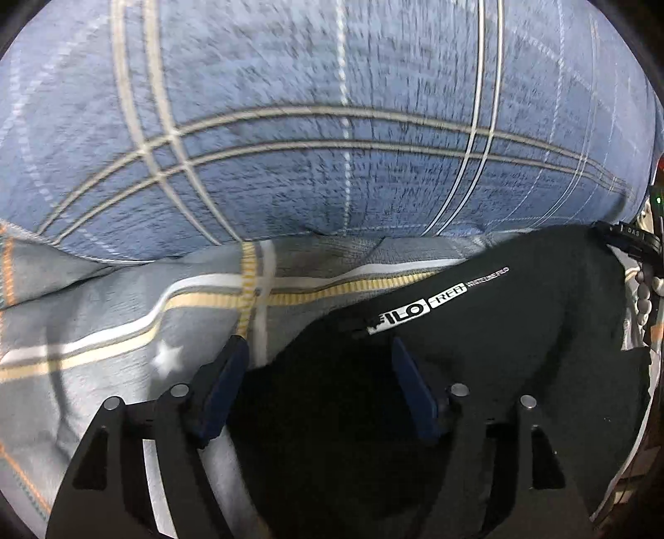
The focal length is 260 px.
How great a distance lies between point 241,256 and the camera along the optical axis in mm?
128

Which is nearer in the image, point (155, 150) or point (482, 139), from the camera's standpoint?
point (155, 150)

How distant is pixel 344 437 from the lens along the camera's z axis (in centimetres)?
9.2

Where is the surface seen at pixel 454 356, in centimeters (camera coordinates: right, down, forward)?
(7.3, 4.6, 12.0)

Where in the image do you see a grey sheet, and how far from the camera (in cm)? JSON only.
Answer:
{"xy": [107, 315], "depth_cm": 11.6}

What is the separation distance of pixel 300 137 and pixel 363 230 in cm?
7.6

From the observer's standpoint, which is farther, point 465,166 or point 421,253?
point 421,253

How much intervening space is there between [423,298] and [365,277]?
0.036 meters

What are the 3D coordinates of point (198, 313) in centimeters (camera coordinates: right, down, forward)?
(-5.5, 1.9, 10.3)

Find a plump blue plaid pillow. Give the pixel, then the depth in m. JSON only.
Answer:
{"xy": [315, 137], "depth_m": 0.100}

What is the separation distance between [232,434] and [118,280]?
12.6 centimetres

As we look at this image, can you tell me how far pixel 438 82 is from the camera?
83 mm

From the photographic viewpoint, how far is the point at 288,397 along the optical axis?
105mm

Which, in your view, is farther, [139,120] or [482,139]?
[482,139]

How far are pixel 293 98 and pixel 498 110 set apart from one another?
111 mm

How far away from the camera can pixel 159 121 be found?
75 millimetres

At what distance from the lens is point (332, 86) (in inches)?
3.26

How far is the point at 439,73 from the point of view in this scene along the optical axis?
0.079 meters

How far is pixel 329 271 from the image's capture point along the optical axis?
143 mm
